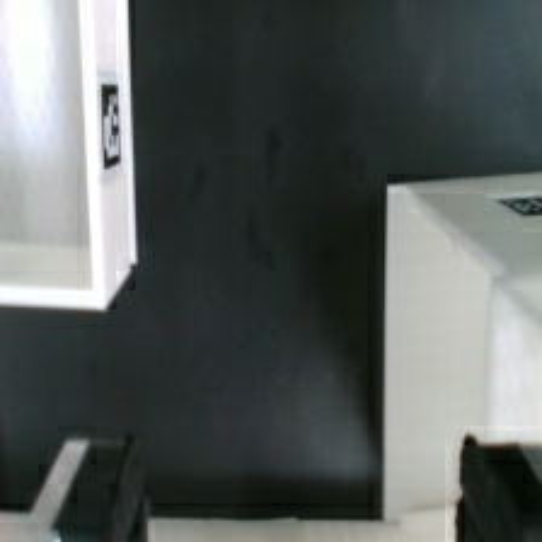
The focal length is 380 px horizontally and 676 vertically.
### Could you estimate how far point (511, 279) is from the camera? Tell me briefly.
Estimated at 111 mm.

### Does point (424, 27) fall at a range of less than 96 mm from the camera? Return a boolean.
false

### how far away is point (327, 298) from the camera in this shot
Answer in a sentence.
Point (327, 298) sits about 210 mm away.

### If I'm looking through this camera, how far away is point (407, 95)? Tell me briefly.
Around 195 mm.

### What's the length of the vector from point (424, 27) to point (252, 83)? Tell me briefly.
Roughly 87 mm in a straight line.

### If I'm looking through this camera, how far away is point (252, 83)? Tell me briefly.
Roughly 191 mm.

### distance camera point (47, 439)
Tell me briefly.
Around 216 mm.

